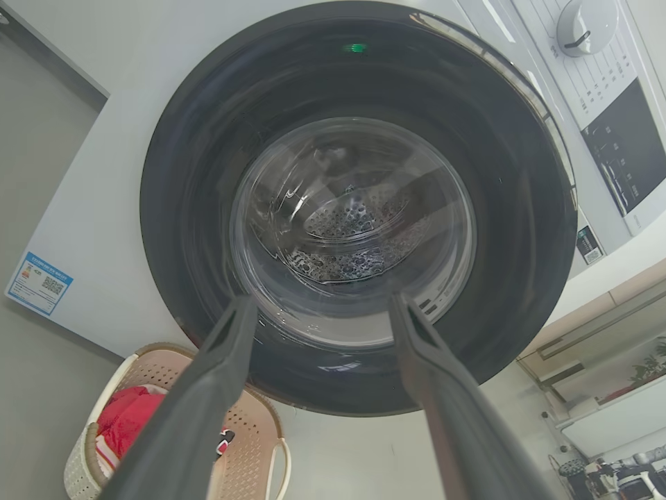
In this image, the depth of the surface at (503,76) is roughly 29.2 centimeters.
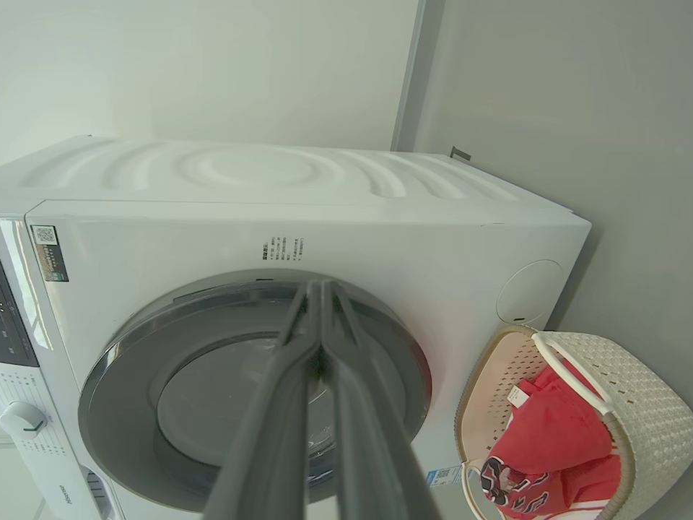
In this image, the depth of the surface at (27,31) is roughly 59.7 centimeters.
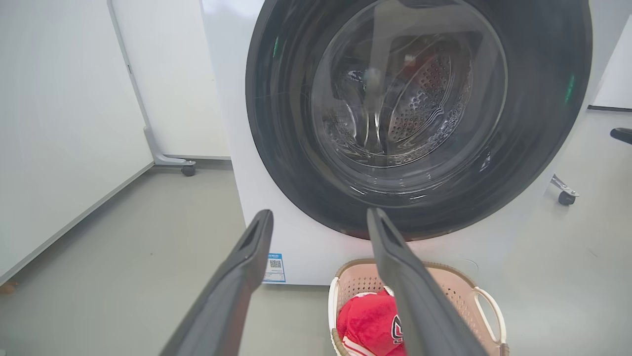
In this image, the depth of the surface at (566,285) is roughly 58.1 centimeters.
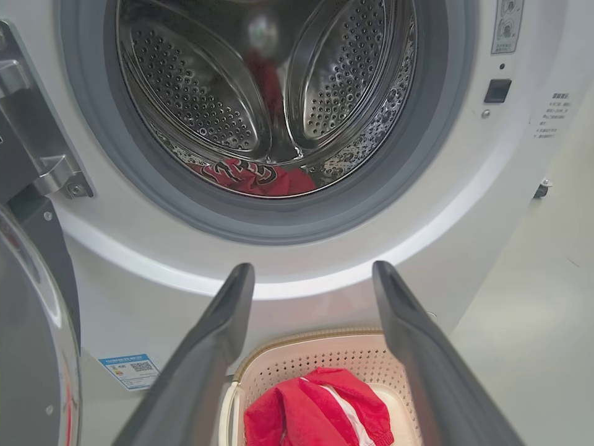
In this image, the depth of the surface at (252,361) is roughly 38.6 centimeters.
